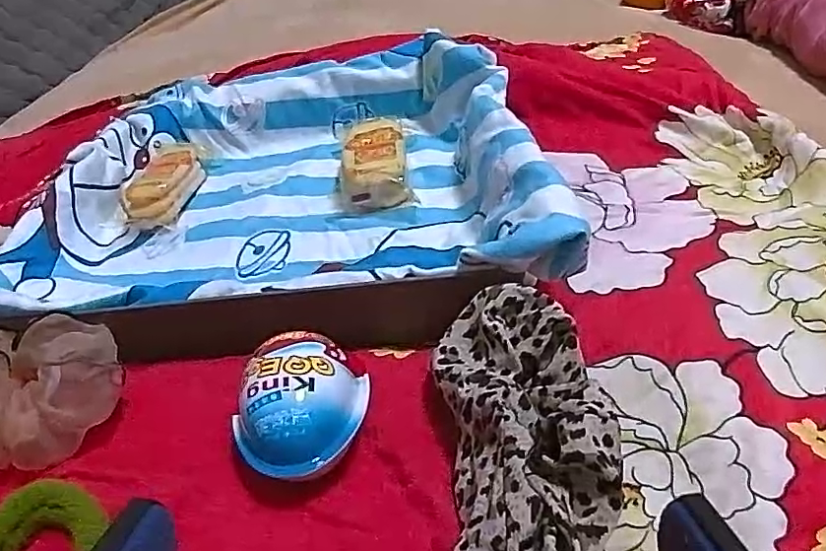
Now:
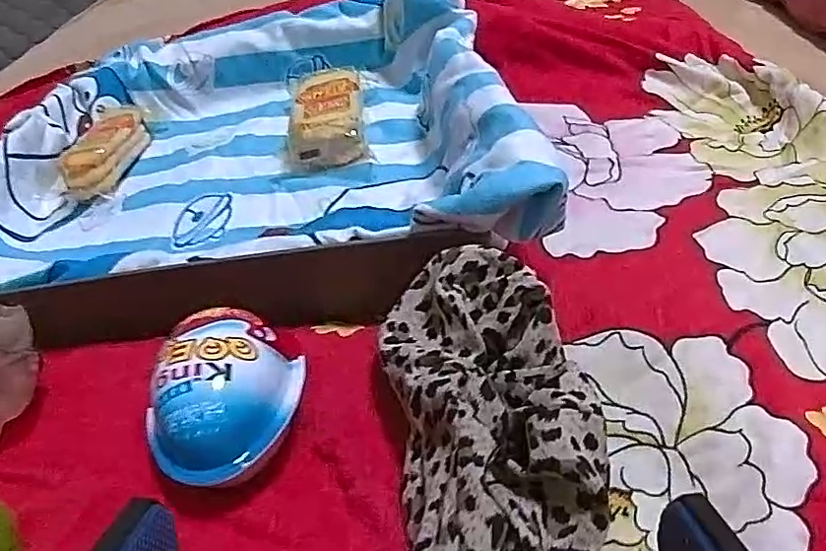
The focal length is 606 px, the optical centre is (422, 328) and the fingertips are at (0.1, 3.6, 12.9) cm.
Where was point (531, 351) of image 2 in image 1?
[559, 370]
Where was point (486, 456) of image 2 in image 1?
[526, 450]
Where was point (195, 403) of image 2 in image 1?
[284, 409]
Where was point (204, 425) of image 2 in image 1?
[292, 427]
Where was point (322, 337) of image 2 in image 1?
[380, 359]
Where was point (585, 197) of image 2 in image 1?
[604, 240]
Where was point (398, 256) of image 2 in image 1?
[447, 292]
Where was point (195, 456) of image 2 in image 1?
[280, 454]
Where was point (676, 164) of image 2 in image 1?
[685, 210]
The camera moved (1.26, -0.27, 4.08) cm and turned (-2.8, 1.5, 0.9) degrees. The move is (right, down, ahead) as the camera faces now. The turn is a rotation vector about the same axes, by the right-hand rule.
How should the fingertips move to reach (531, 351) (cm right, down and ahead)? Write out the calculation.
Same point in image 1: (559, 370)
Lens distortion: too large to triangulate
Depth by eye ≈ 17.5 cm
Right of the camera = (x − centre x) × depth ÷ focal length = (531 − 422) × 17.5 ÷ 606 = 3.1 cm
Down from the camera = (y − centre y) × depth ÷ focal length = (351 − 328) × 17.5 ÷ 606 = 0.7 cm
Offset = (right, down, depth) − fingertips = (3.1, 0.7, 17.5) − (0.1, 3.6, 12.9) = (3.0, -2.9, 4.6) cm
Would the fingertips close on that exact spot? no
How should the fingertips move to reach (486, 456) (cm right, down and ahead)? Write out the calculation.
Same point in image 1: (526, 450)
Lens distortion: small
With the camera's turn undone = (526, 450) rotated by (2.8, -1.5, -0.9) degrees = (511, 418)
Parallax in y = 418 − 456 = -38 px
Pixels from centre = 418 − 328 = 90 px
Depth = (focal length × move down − pixels from centre × move ahead) ÷ parallax = (606 × (-0.27) − 90 × 4.08) ÷ (-38) = (-163.62 − 367.2) ÷ (-38) = -530.82 ÷ (-38) = 14.0 cm
Right of the camera = (x − centre x) × depth ÷ focal length = (486 − 422) × 14.0 ÷ 606 = 1.5 cm
Down from the camera = (y − centre y) × depth ÷ focal length = (456 − 328) × 14.0 ÷ 606 = 3.0 cm
Offset = (right, down, depth) − fingertips = (1.5, 3.0, 14.0) − (0.1, 3.6, 12.9) = (1.4, -0.6, 1.1) cm
Would the fingertips close on that exact spot? maybe
